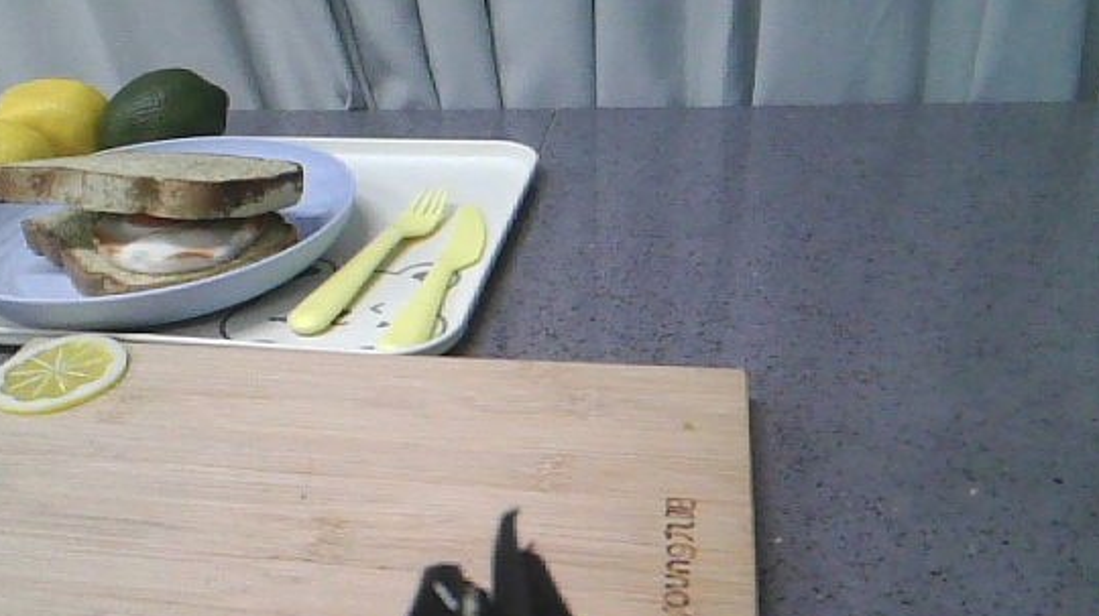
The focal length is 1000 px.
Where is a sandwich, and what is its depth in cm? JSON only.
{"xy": [151, 218], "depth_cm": 51.1}
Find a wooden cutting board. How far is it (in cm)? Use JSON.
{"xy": [110, 610], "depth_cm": 32.3}
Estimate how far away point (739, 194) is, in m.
0.598
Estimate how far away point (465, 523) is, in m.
0.344
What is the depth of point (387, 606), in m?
0.315
